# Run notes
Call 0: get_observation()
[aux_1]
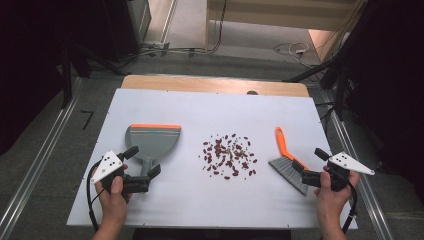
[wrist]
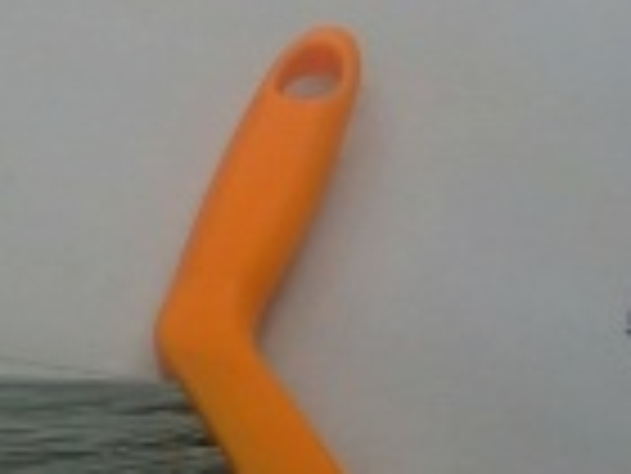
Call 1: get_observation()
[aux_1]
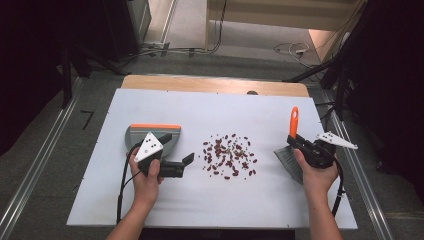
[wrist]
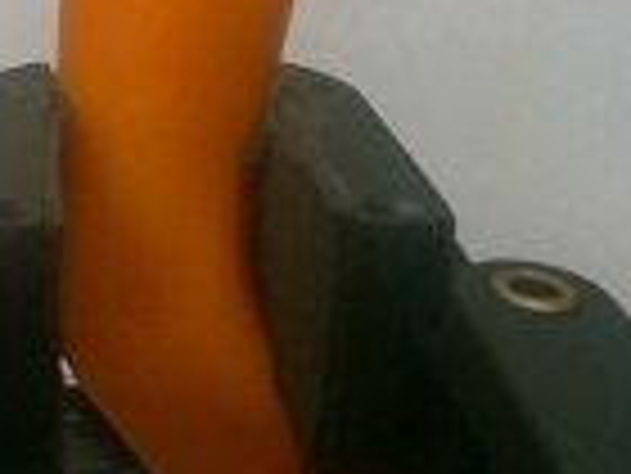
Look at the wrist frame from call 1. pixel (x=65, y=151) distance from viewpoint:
88 mm
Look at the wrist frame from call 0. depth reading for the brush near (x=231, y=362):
183 mm
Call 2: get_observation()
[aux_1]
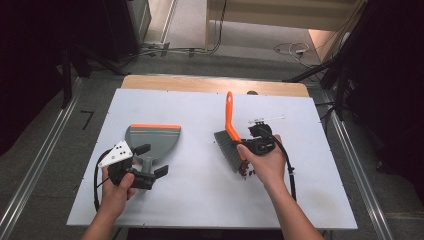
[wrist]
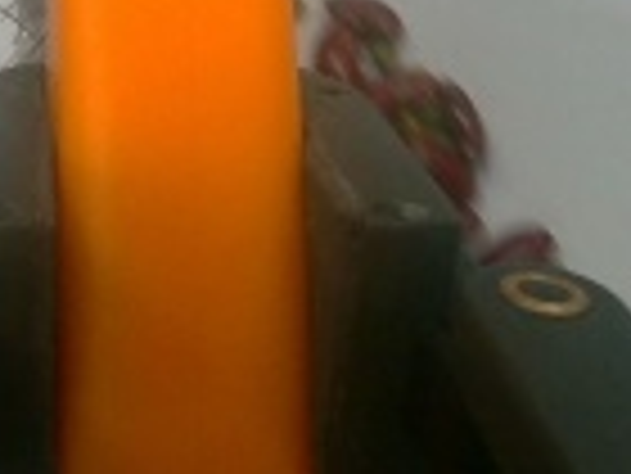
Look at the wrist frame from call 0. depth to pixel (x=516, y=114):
262 mm
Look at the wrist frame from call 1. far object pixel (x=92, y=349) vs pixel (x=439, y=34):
pixel (x=439, y=34)
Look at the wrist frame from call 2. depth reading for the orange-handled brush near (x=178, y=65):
74 mm
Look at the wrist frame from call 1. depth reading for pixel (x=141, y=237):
88 mm
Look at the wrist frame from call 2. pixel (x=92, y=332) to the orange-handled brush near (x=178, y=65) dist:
22 mm
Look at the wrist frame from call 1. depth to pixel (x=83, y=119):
86 mm
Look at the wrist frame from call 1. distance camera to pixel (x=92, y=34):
84 mm
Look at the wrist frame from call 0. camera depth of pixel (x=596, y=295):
221 mm
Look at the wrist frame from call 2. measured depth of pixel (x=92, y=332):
78 mm
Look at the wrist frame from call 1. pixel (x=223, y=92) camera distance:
86 mm
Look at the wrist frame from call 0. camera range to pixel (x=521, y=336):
212 mm
